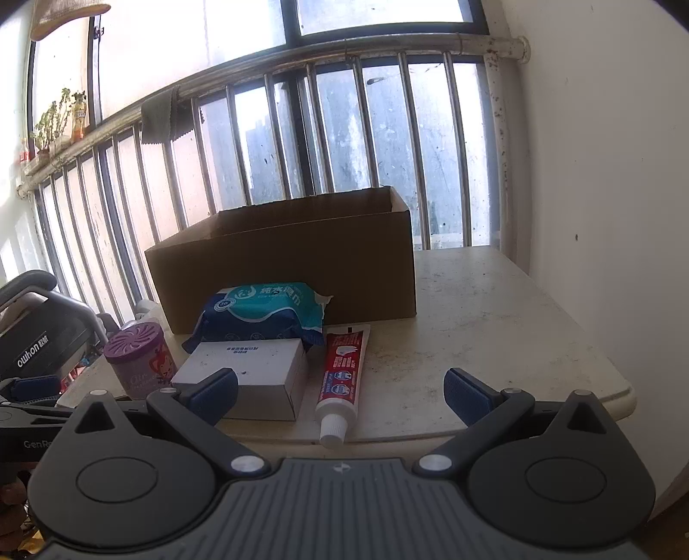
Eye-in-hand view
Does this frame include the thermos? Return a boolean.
false

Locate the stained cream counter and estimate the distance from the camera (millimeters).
<495, 328>, 287 millimetres

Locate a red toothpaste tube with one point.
<342, 375>

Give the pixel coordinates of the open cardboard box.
<284, 276>

